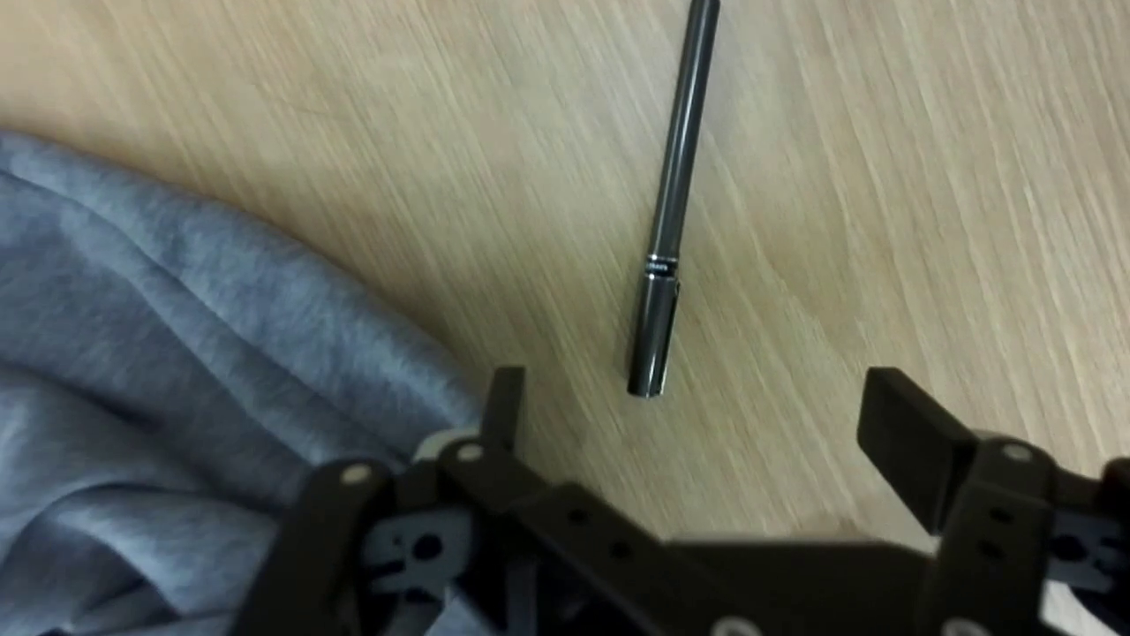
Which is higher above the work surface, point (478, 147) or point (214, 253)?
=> Point (214, 253).
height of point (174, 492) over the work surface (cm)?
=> 6.5 cm.
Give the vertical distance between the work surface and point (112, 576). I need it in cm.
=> 6.6 cm.
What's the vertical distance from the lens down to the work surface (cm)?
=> 23.1 cm.
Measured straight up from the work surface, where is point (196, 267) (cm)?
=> 2.6 cm.
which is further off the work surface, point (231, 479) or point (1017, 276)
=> Point (231, 479).
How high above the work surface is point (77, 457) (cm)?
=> 6.8 cm.
